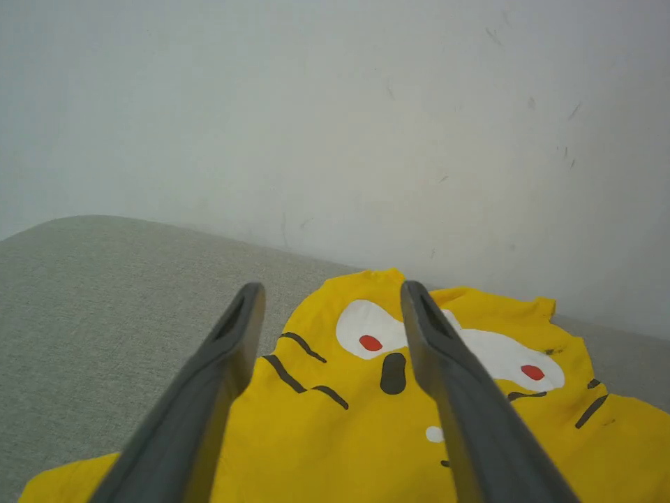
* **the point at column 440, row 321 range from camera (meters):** 0.090
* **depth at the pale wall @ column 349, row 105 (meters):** 0.507
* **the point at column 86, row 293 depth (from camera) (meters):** 0.315
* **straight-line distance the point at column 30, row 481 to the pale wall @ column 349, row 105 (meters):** 0.500
